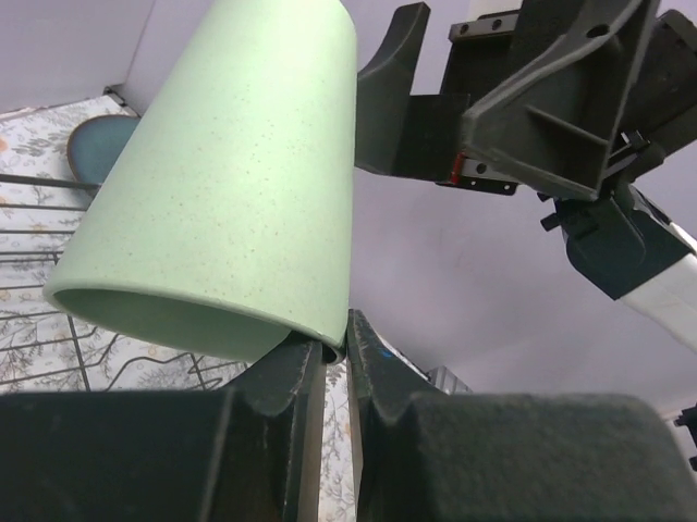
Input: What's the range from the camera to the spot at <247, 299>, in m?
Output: About 0.092 m.
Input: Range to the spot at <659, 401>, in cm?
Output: That's 69.8 cm.
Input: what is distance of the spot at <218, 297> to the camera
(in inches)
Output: Around 3.5 in.
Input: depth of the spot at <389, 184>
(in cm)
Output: 64.8 cm, roughly.
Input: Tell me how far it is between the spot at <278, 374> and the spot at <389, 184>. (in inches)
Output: Close to 23.1 in.
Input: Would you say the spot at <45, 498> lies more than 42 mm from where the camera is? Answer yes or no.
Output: no
